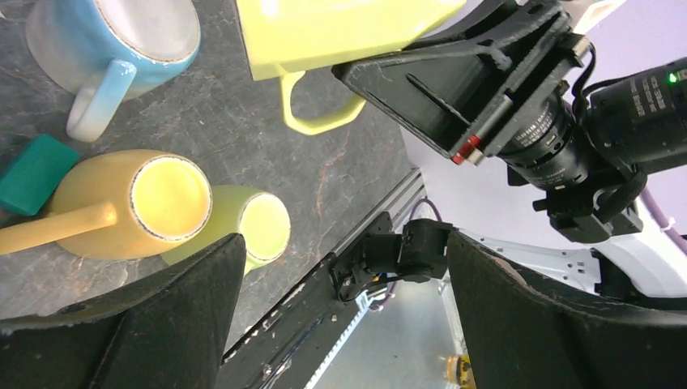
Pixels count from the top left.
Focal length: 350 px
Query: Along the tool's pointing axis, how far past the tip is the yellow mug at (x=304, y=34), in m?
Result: 0.066 meters
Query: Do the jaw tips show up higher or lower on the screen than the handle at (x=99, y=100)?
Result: lower
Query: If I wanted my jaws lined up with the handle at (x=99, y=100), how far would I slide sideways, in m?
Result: left 0.162 meters
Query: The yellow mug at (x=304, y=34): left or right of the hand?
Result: left
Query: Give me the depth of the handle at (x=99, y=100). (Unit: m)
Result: 0.229 meters
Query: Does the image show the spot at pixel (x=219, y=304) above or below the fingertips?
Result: below
